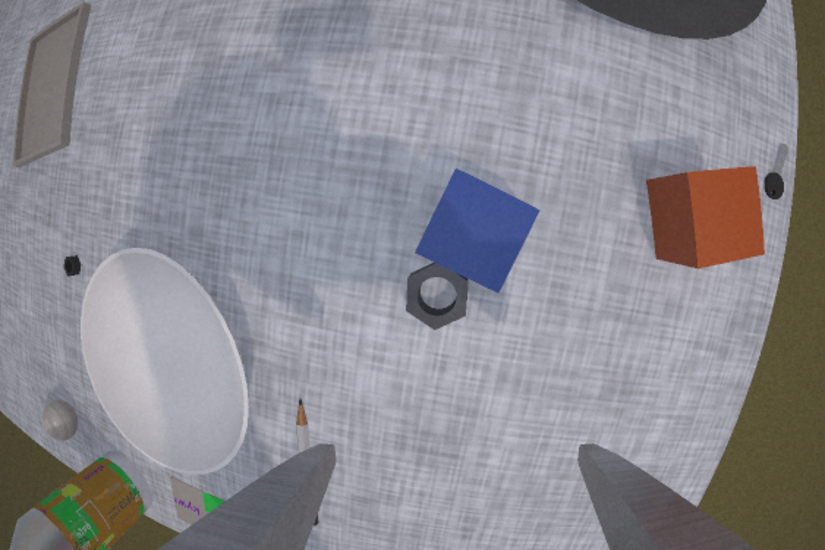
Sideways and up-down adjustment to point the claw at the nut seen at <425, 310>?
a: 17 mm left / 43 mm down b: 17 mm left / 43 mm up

b

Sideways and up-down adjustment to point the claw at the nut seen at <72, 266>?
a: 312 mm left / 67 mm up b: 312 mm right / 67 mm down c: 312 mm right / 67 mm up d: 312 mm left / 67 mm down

a

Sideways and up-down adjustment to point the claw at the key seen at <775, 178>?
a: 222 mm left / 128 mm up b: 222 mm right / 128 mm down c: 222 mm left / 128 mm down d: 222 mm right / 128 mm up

d

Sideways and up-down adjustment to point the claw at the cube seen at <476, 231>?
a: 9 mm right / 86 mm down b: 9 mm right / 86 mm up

b

